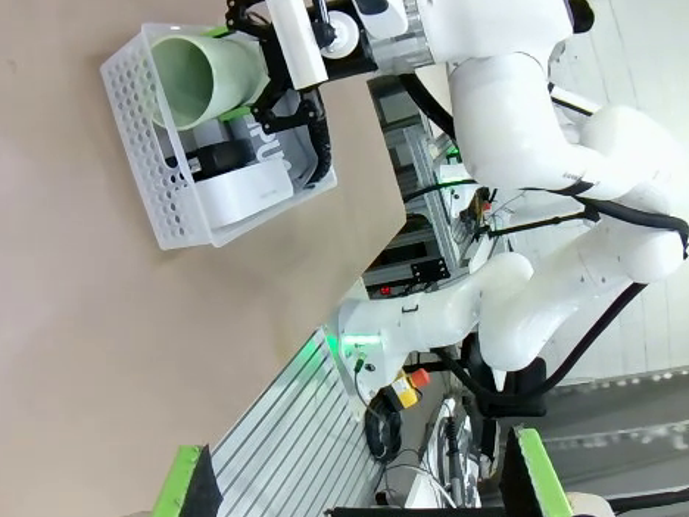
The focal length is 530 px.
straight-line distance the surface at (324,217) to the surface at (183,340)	0.366 m
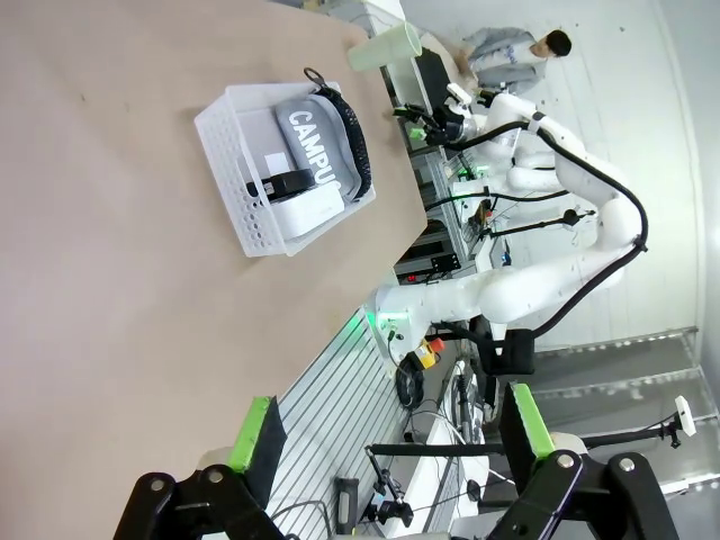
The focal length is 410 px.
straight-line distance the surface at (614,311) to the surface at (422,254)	2.105 m
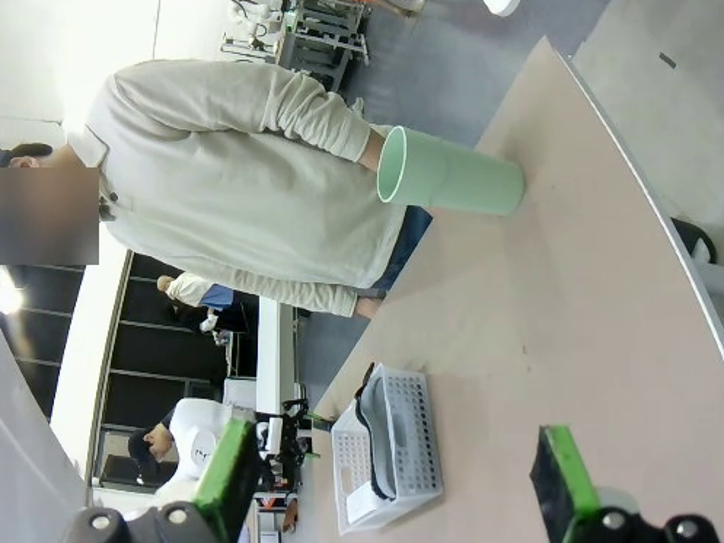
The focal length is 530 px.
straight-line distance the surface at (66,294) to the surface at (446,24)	5.077 m
